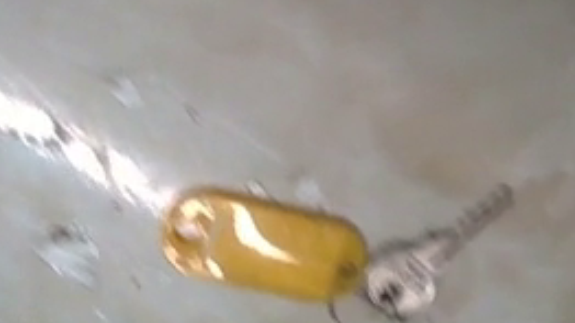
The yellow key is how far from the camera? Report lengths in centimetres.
Approx. 20.3cm
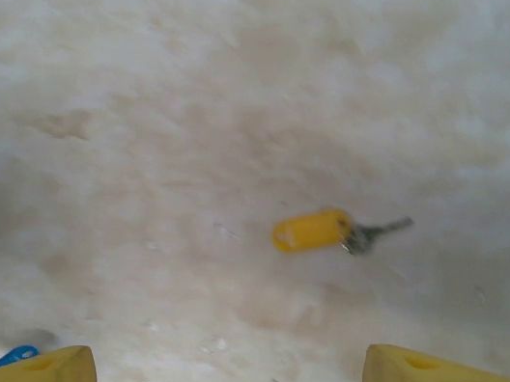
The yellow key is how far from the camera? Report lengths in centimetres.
Approx. 23.2cm
